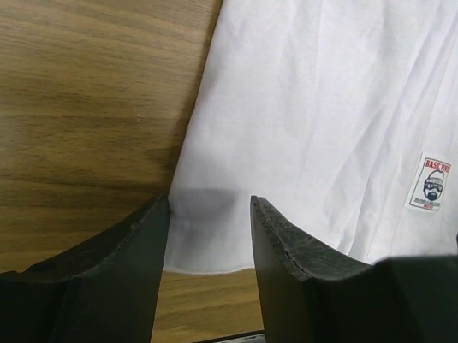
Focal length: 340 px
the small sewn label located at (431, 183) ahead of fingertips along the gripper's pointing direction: 6 centimeters
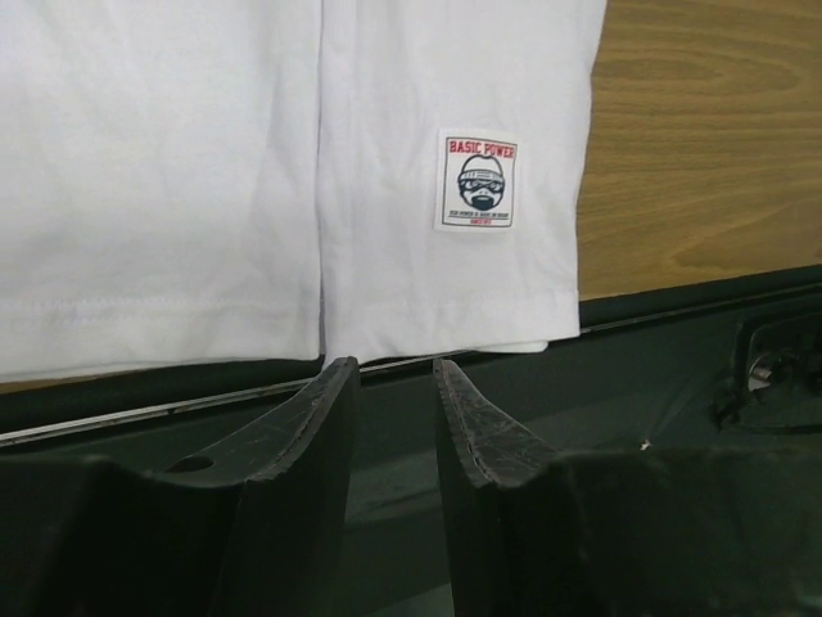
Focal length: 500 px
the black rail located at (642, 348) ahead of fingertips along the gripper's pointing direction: 8 centimeters
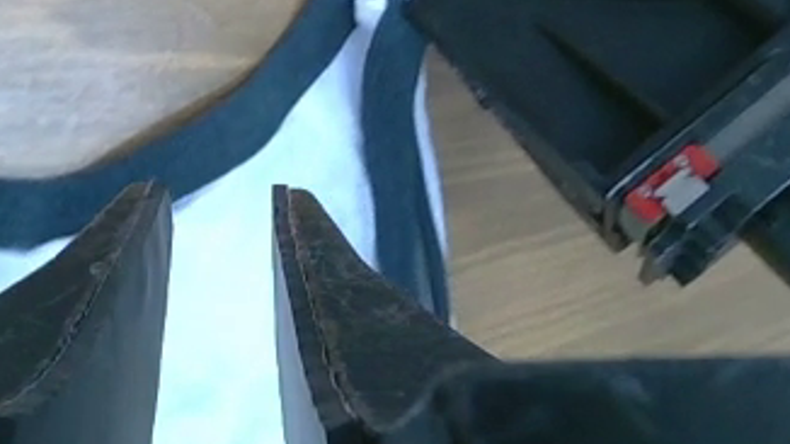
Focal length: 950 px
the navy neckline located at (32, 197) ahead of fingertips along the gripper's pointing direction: 4 centimeters
